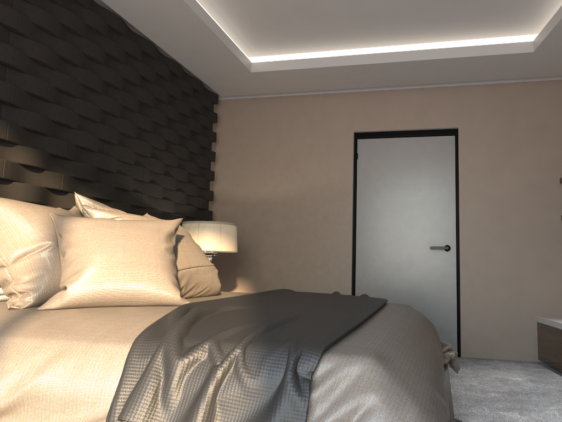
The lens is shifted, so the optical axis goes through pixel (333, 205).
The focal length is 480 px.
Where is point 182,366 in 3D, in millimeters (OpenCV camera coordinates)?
(-394, 415, 1253)

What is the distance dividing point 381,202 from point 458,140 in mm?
925

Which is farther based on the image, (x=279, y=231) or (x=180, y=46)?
(x=279, y=231)

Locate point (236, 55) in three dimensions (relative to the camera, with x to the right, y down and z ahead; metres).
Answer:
(-0.81, -1.26, 4.03)

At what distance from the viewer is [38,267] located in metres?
1.84

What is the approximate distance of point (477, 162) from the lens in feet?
14.6

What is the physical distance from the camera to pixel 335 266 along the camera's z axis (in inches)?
182

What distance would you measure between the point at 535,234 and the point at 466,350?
119 centimetres

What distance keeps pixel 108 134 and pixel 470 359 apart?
340 centimetres

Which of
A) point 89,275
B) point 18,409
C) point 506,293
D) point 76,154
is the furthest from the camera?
point 506,293

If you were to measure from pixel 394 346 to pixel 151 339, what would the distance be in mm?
703

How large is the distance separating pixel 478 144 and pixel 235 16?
7.86ft

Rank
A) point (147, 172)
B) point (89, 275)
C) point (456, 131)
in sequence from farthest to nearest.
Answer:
point (456, 131) → point (147, 172) → point (89, 275)

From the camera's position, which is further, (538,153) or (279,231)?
(279,231)

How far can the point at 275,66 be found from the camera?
4317 millimetres

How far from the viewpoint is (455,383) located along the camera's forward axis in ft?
10.9

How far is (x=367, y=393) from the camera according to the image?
1.16 meters

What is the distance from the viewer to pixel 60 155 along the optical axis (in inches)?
112

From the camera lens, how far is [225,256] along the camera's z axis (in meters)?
4.89

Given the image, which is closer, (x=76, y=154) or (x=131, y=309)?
(x=131, y=309)

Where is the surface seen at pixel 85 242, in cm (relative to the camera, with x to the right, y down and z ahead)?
(-95, 14, 185)

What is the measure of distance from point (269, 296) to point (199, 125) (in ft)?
9.07

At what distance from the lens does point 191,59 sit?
412 cm
